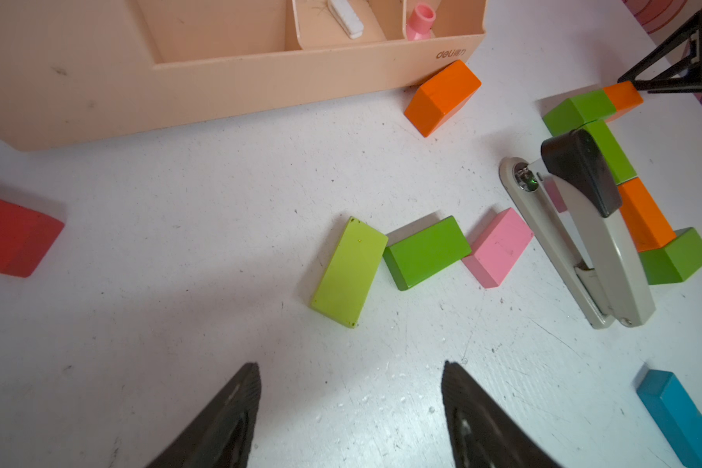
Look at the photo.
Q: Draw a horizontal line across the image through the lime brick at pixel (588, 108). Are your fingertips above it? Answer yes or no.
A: No.
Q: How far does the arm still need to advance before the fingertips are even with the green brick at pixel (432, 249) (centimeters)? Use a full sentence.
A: The remaining forward travel before the fingers are even with the green brick at pixel (432, 249) is 9.2 centimeters.
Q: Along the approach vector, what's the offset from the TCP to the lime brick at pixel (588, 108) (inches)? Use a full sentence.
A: To be level with the lime brick at pixel (588, 108), the gripper must still advance 8.5 inches.
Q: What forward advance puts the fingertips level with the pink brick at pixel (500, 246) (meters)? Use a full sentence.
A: The pink brick at pixel (500, 246) lies ahead of the gripper tips, along the gripper axis, by 0.107 meters.
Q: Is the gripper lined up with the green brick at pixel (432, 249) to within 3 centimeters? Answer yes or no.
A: no
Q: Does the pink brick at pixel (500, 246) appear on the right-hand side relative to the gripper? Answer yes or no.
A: yes
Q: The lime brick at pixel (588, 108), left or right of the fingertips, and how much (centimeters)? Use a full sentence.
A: To be in line with the lime brick at pixel (588, 108), the fingertips should slide 23.5 centimeters right.
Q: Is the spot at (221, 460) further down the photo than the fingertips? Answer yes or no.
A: Yes.
